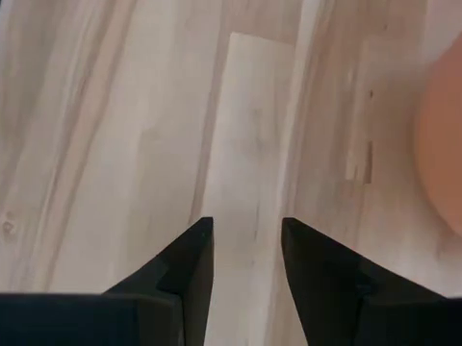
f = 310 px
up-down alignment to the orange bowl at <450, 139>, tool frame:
2.0 cm up
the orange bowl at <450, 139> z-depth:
14.7 cm
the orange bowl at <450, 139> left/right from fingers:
10.0 cm to the right
